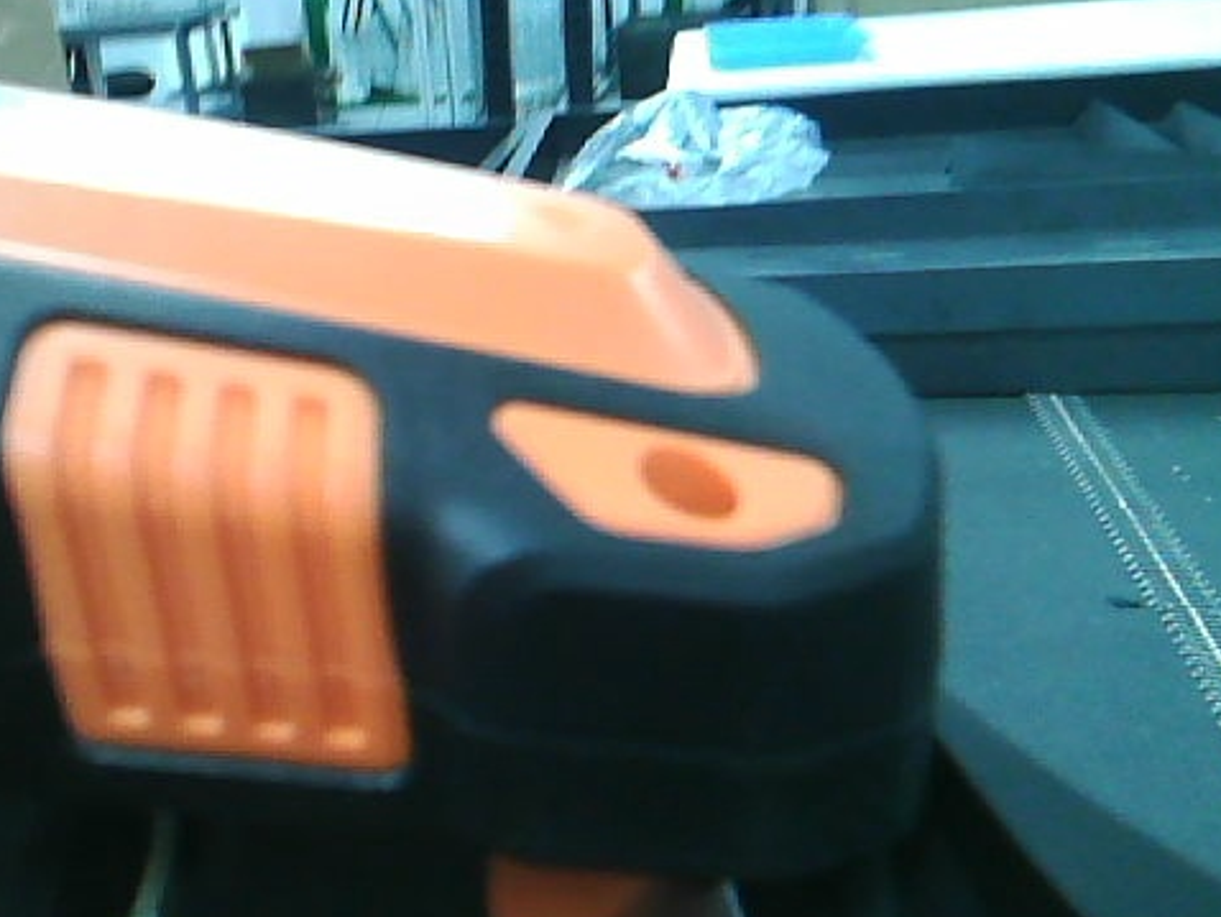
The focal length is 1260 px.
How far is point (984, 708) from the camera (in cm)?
49.1
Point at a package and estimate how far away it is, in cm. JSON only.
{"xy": [675, 149], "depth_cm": 151.1}
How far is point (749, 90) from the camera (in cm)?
189.0
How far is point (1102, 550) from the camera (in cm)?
58.1
